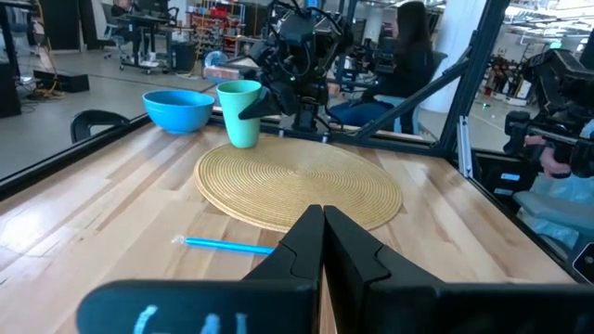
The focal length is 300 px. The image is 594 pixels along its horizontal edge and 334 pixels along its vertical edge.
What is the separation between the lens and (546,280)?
1.219ft

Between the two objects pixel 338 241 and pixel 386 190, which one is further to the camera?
pixel 386 190

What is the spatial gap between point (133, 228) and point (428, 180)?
0.541m

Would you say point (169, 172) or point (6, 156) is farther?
point (6, 156)

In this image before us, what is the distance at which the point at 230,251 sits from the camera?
34.7cm

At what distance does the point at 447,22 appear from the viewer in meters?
3.370

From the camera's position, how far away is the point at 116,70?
14.884 feet

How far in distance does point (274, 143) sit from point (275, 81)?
0.546 ft

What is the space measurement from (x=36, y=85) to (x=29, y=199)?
14.829ft

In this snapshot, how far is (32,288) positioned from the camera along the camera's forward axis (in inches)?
10.62

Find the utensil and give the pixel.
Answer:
(227,246)

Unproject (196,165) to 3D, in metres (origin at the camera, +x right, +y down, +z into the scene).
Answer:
(-0.183, -0.007, 0.535)

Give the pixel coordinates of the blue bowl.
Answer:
(178,106)

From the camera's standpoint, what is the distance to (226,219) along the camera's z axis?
1.326 feet

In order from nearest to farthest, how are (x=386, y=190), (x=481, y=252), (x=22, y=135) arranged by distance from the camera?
(x=481, y=252), (x=386, y=190), (x=22, y=135)

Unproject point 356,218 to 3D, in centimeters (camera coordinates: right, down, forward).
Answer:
(8.6, 7.2, 44.8)

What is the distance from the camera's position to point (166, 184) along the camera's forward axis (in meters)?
0.468

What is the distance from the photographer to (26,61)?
155.82 inches

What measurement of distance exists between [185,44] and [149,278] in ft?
15.906
